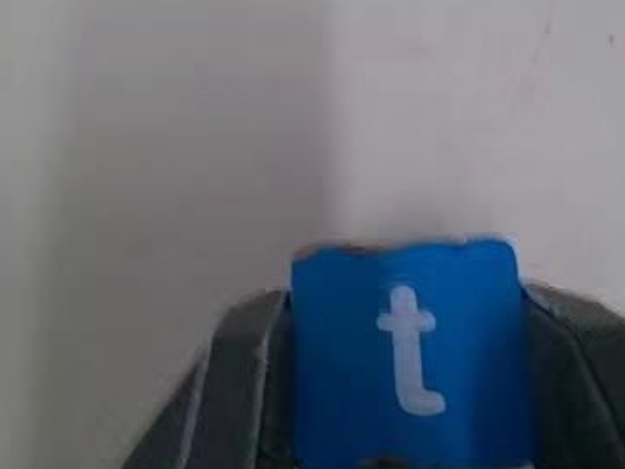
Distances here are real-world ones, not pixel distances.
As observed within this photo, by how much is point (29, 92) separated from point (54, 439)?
6.5 centimetres

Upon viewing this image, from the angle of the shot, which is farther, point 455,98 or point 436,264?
point 455,98

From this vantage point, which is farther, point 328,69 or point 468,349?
point 328,69

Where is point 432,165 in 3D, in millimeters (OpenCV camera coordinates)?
(21, -12, 121)

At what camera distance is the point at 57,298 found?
119 millimetres

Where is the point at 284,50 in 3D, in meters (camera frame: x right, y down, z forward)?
(-0.005, -0.034, 0.130)

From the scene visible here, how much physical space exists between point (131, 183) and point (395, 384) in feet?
0.206

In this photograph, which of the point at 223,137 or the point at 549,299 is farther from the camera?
the point at 223,137

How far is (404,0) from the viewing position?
0.132 meters

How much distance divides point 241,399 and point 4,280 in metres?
0.070

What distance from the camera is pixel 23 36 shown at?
136 mm

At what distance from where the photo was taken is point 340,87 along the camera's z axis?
0.416ft

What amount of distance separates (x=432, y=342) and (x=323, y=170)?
4.3cm

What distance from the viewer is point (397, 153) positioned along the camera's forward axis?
122mm

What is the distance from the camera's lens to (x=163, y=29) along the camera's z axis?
134 millimetres

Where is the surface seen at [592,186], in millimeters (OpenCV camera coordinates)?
(47, -8, 117)

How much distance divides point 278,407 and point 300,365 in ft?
0.046

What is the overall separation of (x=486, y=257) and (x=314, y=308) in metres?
0.024

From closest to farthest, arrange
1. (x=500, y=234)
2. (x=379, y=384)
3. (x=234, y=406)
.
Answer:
(x=234, y=406), (x=379, y=384), (x=500, y=234)

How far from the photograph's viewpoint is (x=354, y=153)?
12.3cm

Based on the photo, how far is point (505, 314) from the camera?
0.090 m

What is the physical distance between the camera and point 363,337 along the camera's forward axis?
9.1 cm

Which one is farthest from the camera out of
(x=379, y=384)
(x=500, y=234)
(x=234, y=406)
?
(x=500, y=234)
